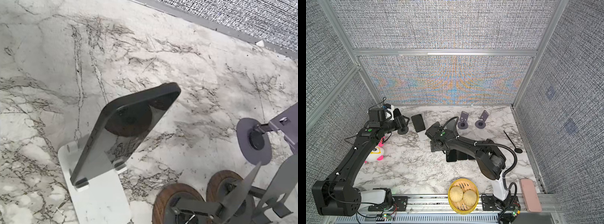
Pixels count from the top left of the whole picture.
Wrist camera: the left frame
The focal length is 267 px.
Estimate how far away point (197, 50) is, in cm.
50.6
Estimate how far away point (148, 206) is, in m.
0.36
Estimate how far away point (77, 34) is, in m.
0.40
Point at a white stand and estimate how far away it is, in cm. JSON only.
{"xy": [101, 208], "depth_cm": 32.1}
